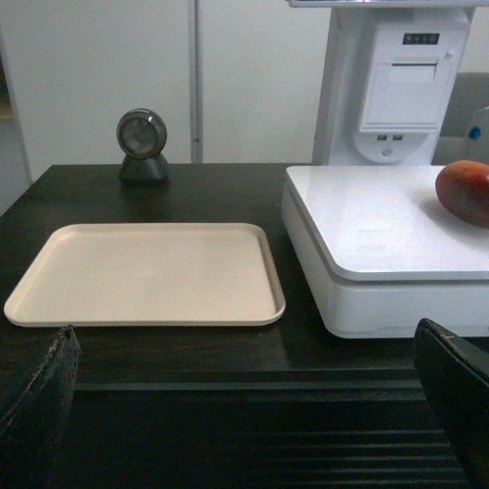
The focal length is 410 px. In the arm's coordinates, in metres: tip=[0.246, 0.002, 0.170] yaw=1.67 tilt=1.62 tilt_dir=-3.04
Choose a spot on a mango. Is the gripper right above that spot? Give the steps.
Mango: pixel (480, 195)
Spot straight below the gripper: below the picture
Offset right in the picture ~ 0.260 m
Offset up in the picture ~ 0.299 m
Picture right, in the arm's axes = (cos(yaw), sin(yaw)) = (cos(1.67), sin(1.67)) = (-0.099, 0.995)
Picture up, in the arm's axes = (-sin(yaw), cos(yaw)) = (-0.995, -0.099)
Move = offset right * picture right + offset up * picture up = 0.260 * (-0.099, 0.995) + 0.299 * (-0.995, -0.099) = (-0.323, 0.229) m
New position = tip + move = (0.246, 0.002) + (-0.323, 0.229) = (-0.077, 0.231) m
Length of the move = sqrt((-0.323)**2 + 0.229**2) = 0.396 m
Lined up (within 0.02 m)? 0.396 >= 0.02, so no
